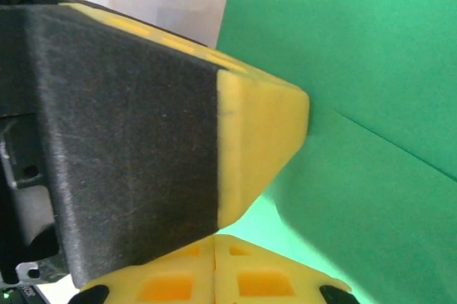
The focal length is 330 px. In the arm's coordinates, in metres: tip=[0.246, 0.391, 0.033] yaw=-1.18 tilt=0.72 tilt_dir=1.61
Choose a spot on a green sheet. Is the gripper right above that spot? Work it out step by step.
Green sheet: pixel (361, 14)
Spot straight below the gripper: (262, 216)
Offset right in the picture ≈ 0.027 m
Offset up in the picture ≈ 0.063 m
Picture right, in the arm's axes = (cos(yaw), sin(yaw)) = (cos(-1.18), sin(-1.18)) = (0.381, -0.925)
Picture up, in the arm's axes = (-sin(yaw), cos(yaw)) = (0.925, 0.381)
Move = offset right × picture right + offset up × picture up = 0.027 × (0.381, -0.925) + 0.063 × (0.925, 0.381) = (0.069, -0.001) m
New position = tip + move = (0.246, 0.391) + (0.069, -0.001) = (0.315, 0.390) m
Distance to move = √(0.069² + (-0.001)²) = 0.069 m
Lined up (within 0.02 m)? 0.069 ≥ 0.02, so no
